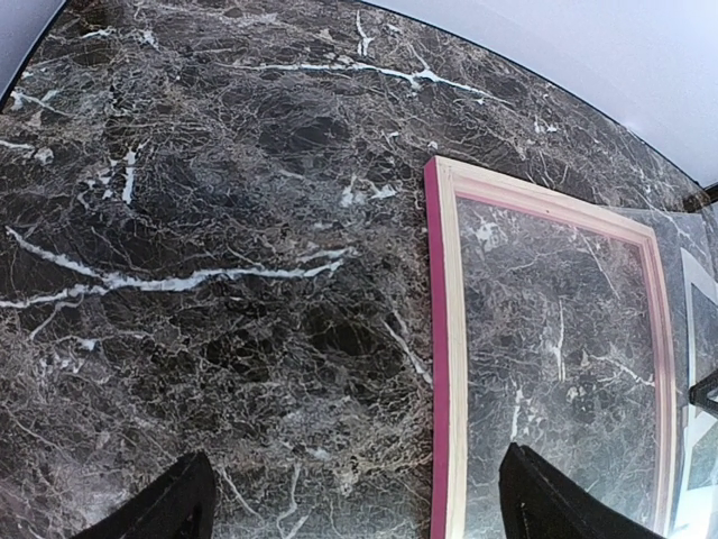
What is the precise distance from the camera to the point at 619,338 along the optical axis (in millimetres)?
324

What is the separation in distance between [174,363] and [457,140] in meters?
0.278

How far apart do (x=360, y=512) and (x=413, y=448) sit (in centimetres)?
5.4

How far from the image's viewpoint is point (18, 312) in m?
0.171

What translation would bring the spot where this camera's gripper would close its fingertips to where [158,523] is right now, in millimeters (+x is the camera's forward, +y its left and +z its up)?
(-31, 42, 1)

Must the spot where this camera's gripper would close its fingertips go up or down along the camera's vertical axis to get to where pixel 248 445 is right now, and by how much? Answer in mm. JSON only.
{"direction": "down", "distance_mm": 45}

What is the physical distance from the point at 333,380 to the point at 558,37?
462 mm

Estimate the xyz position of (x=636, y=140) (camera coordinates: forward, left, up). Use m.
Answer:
(0.466, -0.453, 0.205)

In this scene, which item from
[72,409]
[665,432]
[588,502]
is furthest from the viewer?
[665,432]

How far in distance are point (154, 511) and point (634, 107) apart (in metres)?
0.682

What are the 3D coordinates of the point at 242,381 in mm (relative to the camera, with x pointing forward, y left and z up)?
(208, 61, -63)

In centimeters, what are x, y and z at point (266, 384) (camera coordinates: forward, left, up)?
(21.2, 4.8, -6.5)

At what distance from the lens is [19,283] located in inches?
6.90

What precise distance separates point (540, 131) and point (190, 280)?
1.212 feet

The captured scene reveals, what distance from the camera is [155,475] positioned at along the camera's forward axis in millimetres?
176

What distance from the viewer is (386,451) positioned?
22.3 centimetres

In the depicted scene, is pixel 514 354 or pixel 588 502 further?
pixel 514 354

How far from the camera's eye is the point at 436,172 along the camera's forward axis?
26.9 cm

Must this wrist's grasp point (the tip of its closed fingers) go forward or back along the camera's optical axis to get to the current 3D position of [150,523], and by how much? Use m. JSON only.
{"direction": "back", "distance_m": 0.034}

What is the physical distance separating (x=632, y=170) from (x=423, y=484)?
49.3 centimetres

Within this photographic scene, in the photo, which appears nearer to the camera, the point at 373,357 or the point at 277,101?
the point at 373,357

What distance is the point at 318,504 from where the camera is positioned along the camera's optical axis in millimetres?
201

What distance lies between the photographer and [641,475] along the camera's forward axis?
0.293m

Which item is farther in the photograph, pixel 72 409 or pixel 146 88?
pixel 146 88

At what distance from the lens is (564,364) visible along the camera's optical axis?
289 mm

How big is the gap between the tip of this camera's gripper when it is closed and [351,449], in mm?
135

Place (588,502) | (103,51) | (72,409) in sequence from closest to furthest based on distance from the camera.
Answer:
(588,502) < (72,409) < (103,51)
